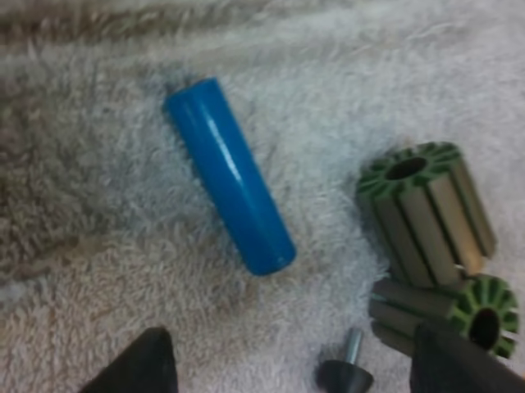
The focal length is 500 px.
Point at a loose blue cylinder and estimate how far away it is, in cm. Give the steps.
Location: (230, 187)
Edges: (188, 87), (274, 271)
Size in the image = sqrt((274 - 188)^2 + (271 - 87)^2) = 203 px
Real size: about 6.4 cm
Depth = focal length * real size / size in the image = 500 * 6.4 / 203 = 15.8 cm
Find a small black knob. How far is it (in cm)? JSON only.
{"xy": [344, 372], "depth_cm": 18.5}
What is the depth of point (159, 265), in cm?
15.9
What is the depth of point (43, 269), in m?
0.143
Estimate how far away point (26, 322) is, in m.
0.141
